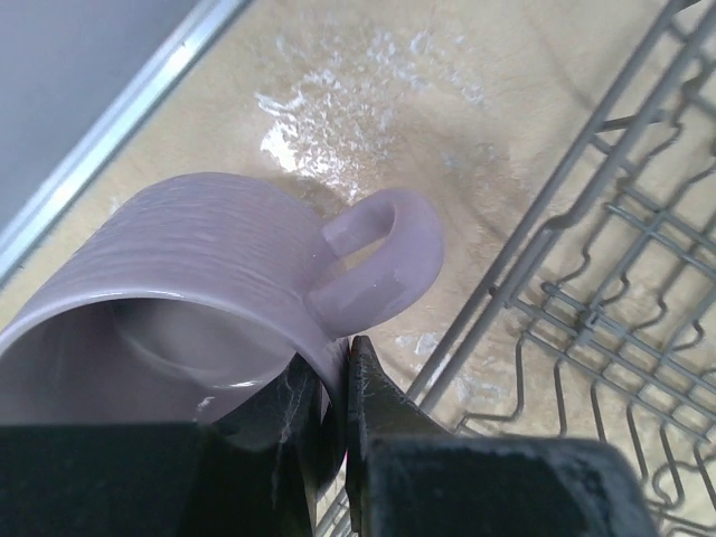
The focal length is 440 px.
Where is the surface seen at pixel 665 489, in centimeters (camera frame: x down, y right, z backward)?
(14.7, 20.4, -29.2)

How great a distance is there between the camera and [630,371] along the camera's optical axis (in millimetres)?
272

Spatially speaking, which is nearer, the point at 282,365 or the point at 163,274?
the point at 163,274

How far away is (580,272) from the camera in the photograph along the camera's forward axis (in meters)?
0.250

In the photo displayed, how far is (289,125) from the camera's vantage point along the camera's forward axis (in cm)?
23.7

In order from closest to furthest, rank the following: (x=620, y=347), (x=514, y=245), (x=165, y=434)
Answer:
(x=165, y=434)
(x=514, y=245)
(x=620, y=347)

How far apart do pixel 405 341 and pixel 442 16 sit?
0.182m

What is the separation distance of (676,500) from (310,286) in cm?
32.6

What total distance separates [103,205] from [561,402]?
300mm

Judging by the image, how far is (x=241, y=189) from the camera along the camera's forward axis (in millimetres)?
138

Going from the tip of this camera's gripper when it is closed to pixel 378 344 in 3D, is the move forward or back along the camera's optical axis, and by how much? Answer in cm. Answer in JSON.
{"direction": "forward", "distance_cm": 11.7}

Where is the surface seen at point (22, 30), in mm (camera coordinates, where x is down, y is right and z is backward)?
(-98, -139, -176)

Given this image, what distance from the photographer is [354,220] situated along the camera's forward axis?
0.150 metres

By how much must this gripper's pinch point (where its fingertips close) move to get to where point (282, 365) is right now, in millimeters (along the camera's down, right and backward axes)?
(10, -22, -16)

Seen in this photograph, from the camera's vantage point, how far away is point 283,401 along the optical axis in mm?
89

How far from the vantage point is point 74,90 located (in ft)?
0.720

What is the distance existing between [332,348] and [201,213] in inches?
2.04

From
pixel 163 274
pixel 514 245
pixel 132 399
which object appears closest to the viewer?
pixel 163 274

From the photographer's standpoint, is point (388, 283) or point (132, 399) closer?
point (388, 283)

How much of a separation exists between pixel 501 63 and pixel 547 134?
0.152 feet

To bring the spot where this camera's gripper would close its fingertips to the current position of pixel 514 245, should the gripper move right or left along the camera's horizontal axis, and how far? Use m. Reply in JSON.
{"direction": "right", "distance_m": 0.075}

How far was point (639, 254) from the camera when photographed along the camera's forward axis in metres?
0.254

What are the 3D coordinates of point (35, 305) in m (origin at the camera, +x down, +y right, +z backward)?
(0.007, -0.071, -0.093)

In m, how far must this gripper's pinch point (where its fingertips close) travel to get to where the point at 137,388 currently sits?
0.073

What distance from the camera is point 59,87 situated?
21.2 centimetres

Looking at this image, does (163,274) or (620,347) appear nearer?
(163,274)

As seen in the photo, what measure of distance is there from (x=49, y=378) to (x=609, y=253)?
0.892 feet
